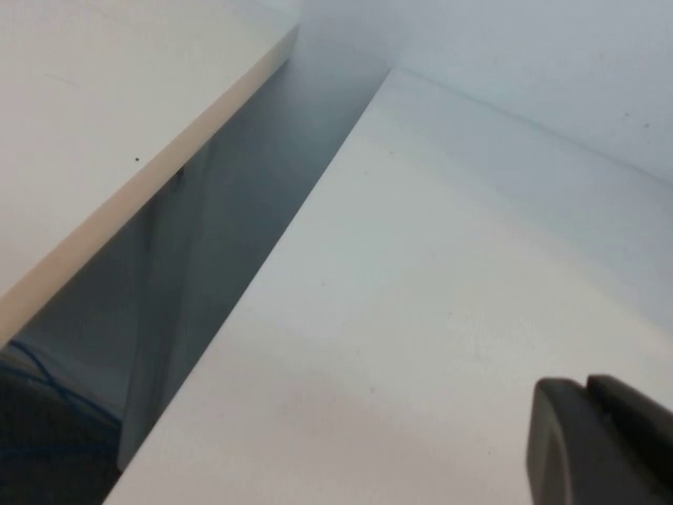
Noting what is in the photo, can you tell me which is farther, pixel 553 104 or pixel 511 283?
pixel 553 104

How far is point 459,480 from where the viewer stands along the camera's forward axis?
0.28m

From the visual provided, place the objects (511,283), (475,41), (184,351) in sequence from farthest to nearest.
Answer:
(184,351) > (475,41) > (511,283)

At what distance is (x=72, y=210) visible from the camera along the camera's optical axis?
32.6 cm

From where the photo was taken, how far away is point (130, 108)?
16.10 inches

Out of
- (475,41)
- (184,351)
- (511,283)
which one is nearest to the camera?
(511,283)

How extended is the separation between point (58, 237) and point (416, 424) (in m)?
0.19

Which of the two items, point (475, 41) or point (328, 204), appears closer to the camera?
point (328, 204)

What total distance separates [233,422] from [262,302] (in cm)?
7.3

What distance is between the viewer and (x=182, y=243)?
0.76m

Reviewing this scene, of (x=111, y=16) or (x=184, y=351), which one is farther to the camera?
(x=184, y=351)

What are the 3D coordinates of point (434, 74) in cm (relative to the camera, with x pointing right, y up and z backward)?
(9.5, 17.4, -59.3)

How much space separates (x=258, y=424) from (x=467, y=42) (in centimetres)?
42.6

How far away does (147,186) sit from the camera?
379mm

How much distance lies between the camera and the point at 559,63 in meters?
0.56

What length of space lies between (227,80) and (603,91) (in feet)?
1.07

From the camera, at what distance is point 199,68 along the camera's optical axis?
473mm

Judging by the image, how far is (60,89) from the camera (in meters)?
0.40

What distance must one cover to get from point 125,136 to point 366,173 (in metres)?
0.16

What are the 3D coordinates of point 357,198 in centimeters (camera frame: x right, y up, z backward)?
(1.6, 4.2, -42.1)

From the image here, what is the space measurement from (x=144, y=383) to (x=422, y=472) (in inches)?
28.31

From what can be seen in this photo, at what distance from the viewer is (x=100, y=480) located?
3.629 feet

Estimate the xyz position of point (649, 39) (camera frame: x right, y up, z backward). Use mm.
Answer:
(259, 182, -524)
